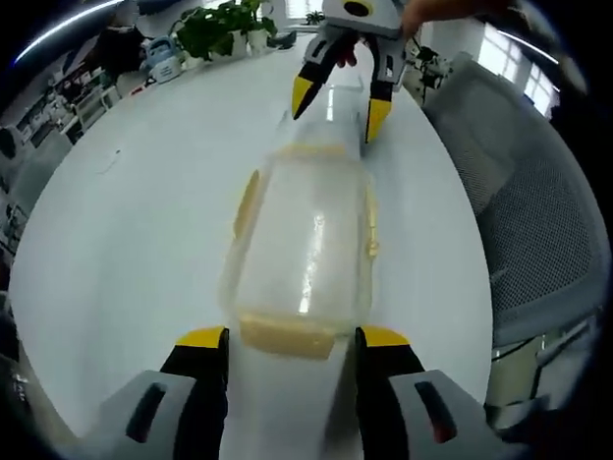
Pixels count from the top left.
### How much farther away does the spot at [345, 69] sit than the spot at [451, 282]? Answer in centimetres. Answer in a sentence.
My estimate is 28.4 centimetres.

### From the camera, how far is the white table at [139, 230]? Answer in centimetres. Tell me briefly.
Maybe 17.3 centimetres.

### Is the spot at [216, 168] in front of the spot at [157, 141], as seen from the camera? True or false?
True.

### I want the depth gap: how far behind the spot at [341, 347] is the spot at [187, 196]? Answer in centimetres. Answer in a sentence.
My estimate is 6.8 centimetres.

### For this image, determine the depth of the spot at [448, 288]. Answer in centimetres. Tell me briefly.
14.6 centimetres from the camera.

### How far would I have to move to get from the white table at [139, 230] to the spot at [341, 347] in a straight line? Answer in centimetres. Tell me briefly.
Around 22.7 centimetres, point to point.

